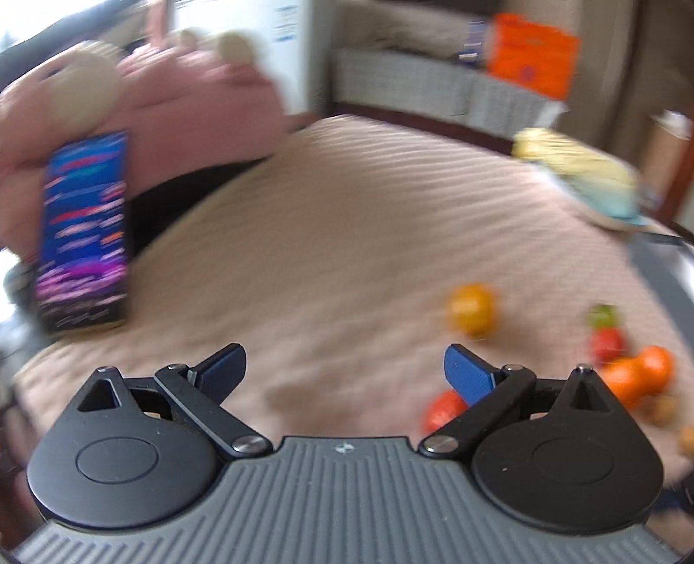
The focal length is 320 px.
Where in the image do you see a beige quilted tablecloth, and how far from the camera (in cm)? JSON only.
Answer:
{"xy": [347, 226], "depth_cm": 27.8}

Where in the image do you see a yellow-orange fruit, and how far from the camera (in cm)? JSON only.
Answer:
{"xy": [470, 308], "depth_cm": 18.8}

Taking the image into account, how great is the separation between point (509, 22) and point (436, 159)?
139.9cm

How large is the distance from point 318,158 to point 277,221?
0.460ft

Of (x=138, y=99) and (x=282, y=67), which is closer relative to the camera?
(x=138, y=99)

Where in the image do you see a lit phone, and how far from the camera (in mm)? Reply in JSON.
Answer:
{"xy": [85, 229], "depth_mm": 182}

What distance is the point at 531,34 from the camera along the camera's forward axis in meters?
1.04

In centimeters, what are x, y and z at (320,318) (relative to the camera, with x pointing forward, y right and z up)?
(20.4, -1.6, -2.9)

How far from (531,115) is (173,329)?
177.8 centimetres

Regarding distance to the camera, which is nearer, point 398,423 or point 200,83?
point 398,423

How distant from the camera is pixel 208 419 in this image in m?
0.07

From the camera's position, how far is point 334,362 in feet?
0.59

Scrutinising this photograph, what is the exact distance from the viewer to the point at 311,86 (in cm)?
152.4

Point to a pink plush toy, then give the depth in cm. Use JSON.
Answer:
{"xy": [173, 100], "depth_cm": 23.9}

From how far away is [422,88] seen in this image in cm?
146.8

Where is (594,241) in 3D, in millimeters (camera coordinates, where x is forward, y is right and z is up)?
(312, 307, 38)

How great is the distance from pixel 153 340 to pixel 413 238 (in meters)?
0.22

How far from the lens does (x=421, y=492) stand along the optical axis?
1.83 inches

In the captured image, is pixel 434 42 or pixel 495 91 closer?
pixel 495 91

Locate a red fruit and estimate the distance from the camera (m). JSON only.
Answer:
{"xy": [440, 410], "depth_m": 0.142}

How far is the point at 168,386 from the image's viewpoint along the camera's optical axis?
0.258 feet

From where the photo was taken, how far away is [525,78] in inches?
48.68
